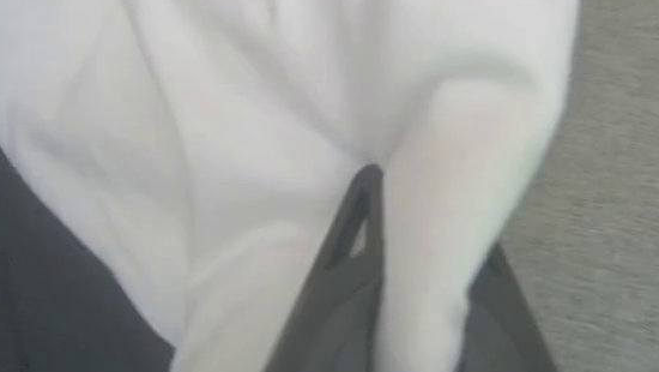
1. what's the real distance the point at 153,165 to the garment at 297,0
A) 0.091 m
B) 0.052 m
B)
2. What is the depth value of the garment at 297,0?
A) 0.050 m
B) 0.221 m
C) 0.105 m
C)
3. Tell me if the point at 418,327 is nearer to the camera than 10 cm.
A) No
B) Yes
B)
